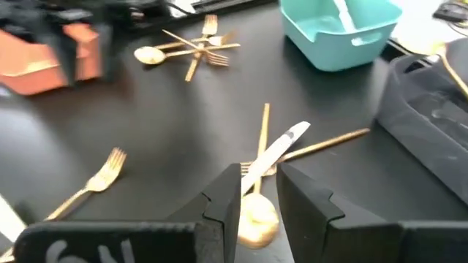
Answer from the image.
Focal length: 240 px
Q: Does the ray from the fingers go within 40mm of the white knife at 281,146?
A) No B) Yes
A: A) No
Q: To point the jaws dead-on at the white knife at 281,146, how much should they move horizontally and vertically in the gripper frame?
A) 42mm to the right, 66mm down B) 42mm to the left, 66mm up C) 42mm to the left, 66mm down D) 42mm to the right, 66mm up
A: A) 42mm to the right, 66mm down
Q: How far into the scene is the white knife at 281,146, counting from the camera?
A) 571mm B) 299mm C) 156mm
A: B) 299mm
